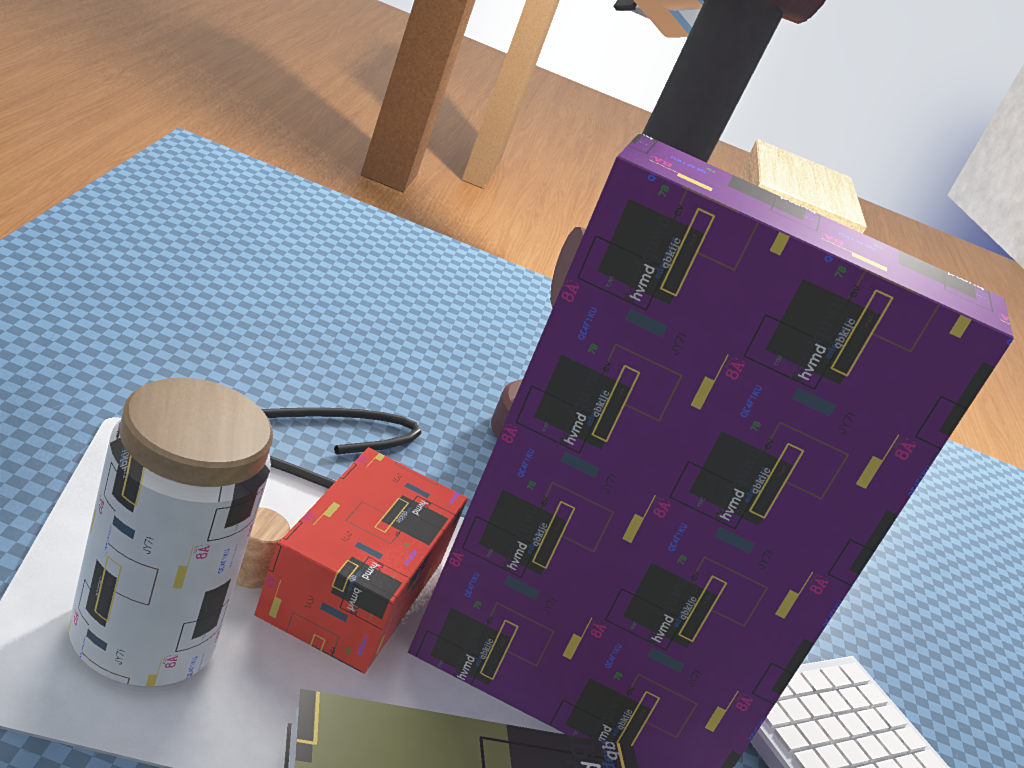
Query: the depth at the box near (360, 559)?
A: 116.4 cm B: 66.5 cm C: 203.9 cm
Result: B: 66.5 cm
Query: What's the distance to the jar near (169, 530) from the camera position?
A: 55.2 cm B: 80.3 cm
Result: A: 55.2 cm
Query: Determine the distance from the jar near (169, 530) to the box near (360, 559).
A: 13.9 cm B: 24.6 cm C: 4.4 cm D: 7.8 cm
Result: A: 13.9 cm
